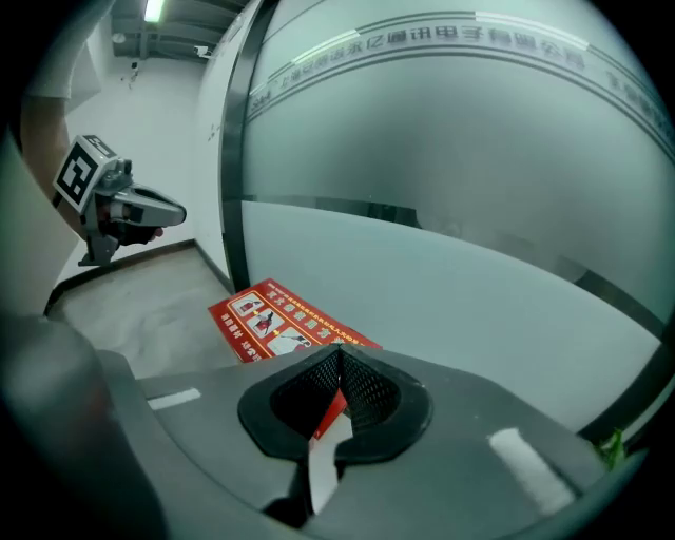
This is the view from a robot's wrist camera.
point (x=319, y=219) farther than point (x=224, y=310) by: 18.7 cm.
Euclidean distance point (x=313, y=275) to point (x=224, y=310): 33.0 cm.
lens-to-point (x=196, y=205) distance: 153.1 cm.
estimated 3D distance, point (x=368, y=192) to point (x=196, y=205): 227.1 cm.
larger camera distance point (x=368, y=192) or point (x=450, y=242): Point (x=368, y=192).
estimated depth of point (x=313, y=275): 59.0 cm.
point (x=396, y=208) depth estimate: 35.2 cm.
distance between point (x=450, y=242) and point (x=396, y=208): 14.5 cm.
